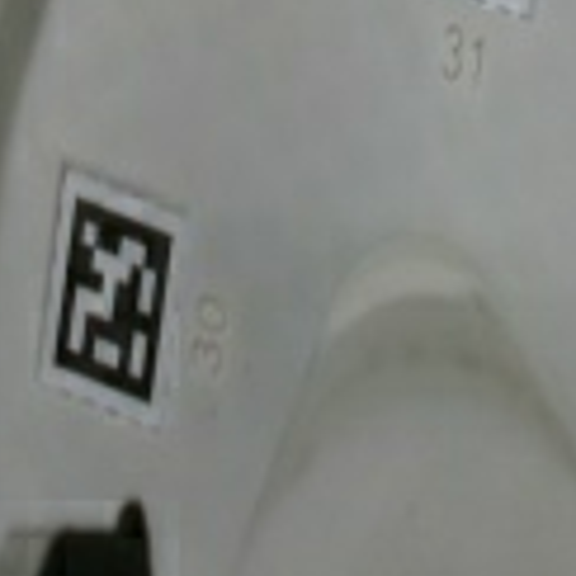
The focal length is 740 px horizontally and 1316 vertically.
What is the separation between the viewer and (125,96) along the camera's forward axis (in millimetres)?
154

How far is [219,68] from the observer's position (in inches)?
5.95

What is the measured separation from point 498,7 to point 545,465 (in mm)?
95

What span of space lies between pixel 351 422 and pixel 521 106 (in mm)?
94

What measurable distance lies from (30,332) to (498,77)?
0.325 feet

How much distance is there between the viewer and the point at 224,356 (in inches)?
6.11

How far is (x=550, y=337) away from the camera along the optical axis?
146 millimetres

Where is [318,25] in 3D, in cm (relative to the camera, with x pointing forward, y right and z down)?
(14.8, 0.6, -3.0)

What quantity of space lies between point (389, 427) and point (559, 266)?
0.10 m

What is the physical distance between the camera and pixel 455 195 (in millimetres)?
146

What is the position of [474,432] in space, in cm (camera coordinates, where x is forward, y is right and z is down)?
(5.9, 1.5, 0.7)

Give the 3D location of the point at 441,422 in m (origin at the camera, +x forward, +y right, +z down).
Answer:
(0.060, 0.012, 0.006)

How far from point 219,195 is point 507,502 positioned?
10.1cm

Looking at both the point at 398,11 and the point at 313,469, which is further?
the point at 398,11

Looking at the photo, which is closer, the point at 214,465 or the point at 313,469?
the point at 313,469

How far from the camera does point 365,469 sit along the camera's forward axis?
0.199 feet

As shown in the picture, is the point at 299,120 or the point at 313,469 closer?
the point at 313,469

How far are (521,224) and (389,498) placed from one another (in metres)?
0.09

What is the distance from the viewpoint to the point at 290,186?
0.15m

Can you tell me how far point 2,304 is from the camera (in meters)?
0.16

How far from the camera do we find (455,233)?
147 millimetres
